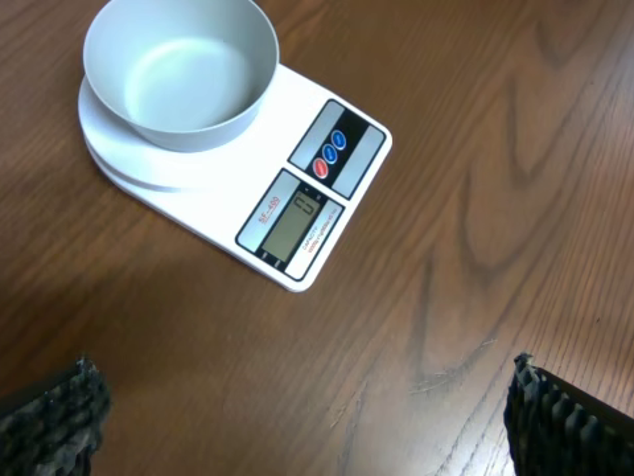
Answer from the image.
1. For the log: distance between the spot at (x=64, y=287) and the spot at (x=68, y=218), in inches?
~2.0 inches
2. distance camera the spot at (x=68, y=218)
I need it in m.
~0.310 meters
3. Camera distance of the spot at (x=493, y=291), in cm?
~33.3 centimeters
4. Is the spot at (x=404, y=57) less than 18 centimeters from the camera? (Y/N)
N
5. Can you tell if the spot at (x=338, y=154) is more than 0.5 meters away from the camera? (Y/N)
N
